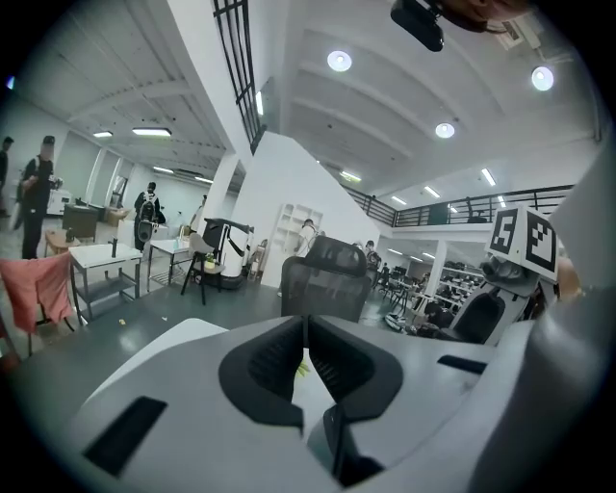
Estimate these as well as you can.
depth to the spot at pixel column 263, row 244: 3.35 m
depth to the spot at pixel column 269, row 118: 4.51 m
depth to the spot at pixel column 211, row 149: 2.71 m
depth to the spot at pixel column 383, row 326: 2.38 m
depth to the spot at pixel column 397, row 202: 7.62 m
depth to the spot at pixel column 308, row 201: 3.49 m
